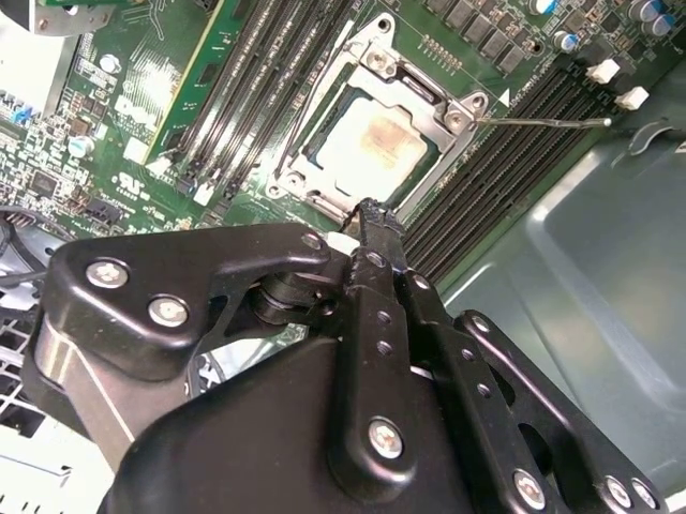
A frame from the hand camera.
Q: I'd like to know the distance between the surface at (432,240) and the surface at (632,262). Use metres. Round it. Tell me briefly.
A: Just about 0.10m.
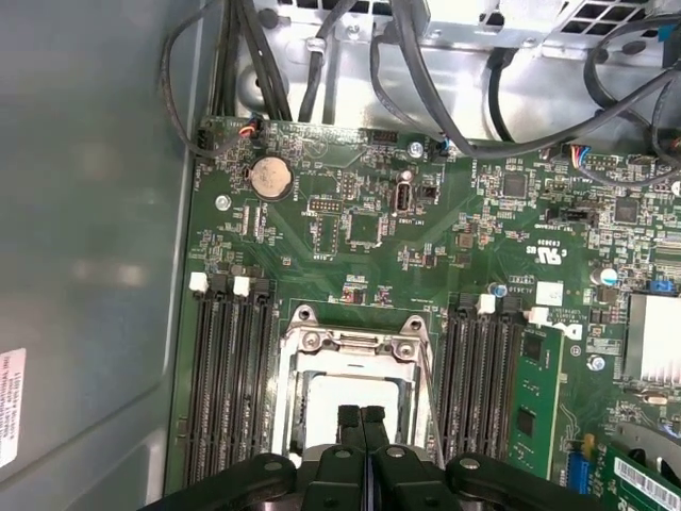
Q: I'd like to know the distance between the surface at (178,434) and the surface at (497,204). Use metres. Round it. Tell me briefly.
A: Just about 0.20m.
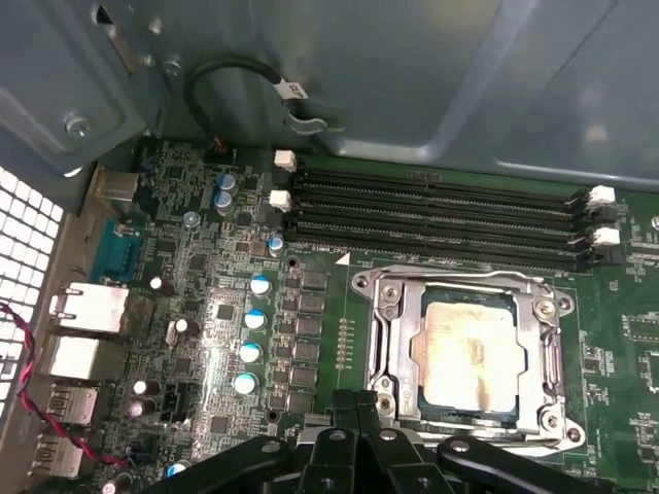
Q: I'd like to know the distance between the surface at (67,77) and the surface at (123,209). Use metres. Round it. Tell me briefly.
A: Just about 0.07m.
